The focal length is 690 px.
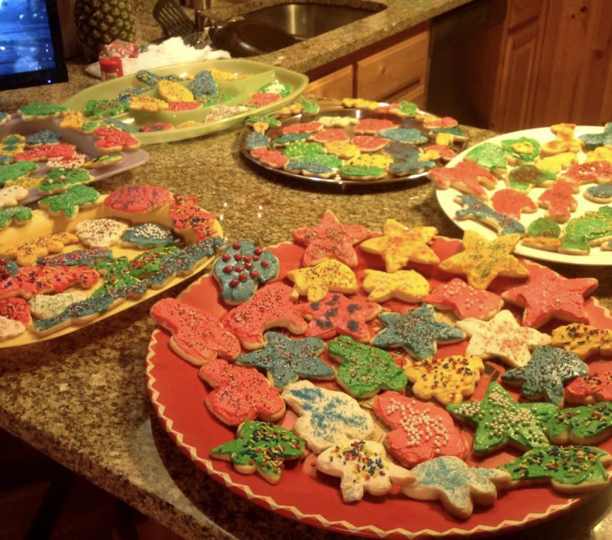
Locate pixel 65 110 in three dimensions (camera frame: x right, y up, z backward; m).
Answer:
(-0.49, 0.33, -1.42)

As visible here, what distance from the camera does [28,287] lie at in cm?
92

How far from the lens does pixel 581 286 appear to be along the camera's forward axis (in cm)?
88

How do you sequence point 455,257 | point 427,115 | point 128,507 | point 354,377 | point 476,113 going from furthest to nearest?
point 476,113, point 427,115, point 128,507, point 455,257, point 354,377

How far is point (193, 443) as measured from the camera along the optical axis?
673mm

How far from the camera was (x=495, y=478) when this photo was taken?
24.5 inches

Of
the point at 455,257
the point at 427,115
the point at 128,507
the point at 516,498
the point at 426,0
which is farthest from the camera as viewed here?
the point at 426,0

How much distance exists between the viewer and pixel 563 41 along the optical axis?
3.37m

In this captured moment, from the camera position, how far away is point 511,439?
2.25 feet

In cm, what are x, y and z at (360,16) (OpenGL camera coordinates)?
(20, 96, -262)

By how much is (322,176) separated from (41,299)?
1.78 ft

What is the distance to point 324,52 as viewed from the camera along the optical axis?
77.1 inches

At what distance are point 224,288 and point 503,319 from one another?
357 mm

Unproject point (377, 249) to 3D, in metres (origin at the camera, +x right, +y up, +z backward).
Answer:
(0.10, 0.03, -0.98)

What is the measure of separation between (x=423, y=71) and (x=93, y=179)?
1.67 meters

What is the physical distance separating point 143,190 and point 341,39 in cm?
116

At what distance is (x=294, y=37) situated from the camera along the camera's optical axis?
2320 millimetres

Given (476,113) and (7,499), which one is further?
(476,113)

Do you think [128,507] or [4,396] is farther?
[128,507]

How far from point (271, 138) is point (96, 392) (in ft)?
2.49

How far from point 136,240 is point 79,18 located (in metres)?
1.11

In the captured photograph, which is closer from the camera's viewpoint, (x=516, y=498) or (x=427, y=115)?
(x=516, y=498)

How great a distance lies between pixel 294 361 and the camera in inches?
31.4
